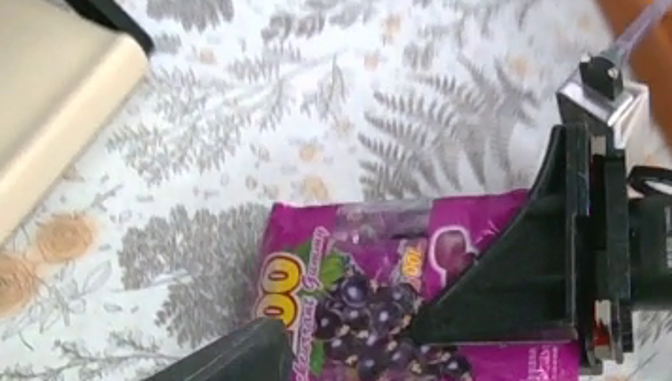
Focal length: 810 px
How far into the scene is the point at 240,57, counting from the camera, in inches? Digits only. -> 22.4
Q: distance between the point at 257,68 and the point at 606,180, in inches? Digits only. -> 11.0
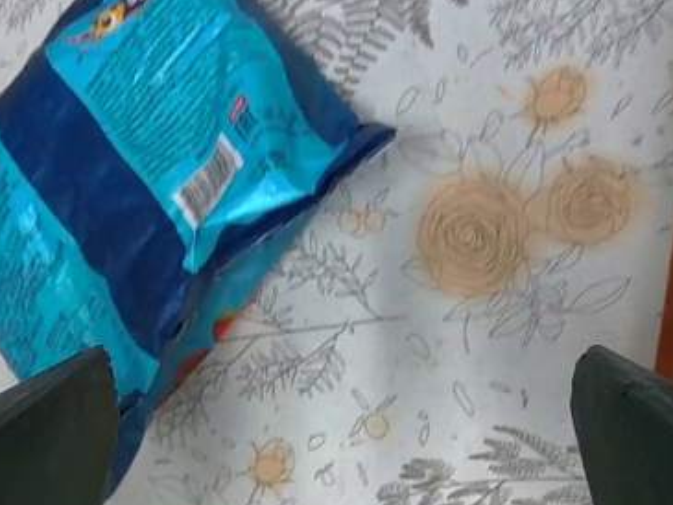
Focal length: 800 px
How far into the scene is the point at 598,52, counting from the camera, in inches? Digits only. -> 10.6
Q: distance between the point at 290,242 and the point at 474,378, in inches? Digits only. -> 3.4
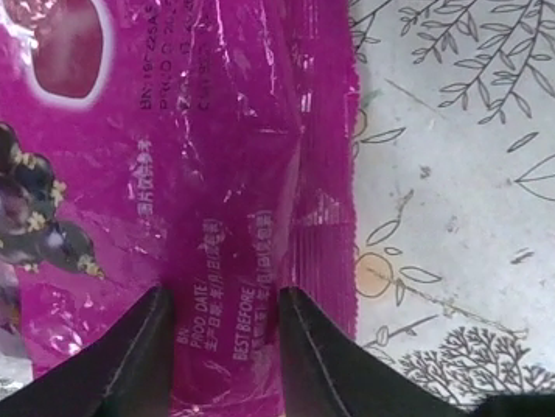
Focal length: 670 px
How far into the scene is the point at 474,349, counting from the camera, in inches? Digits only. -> 7.0
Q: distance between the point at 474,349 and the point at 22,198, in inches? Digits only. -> 4.7
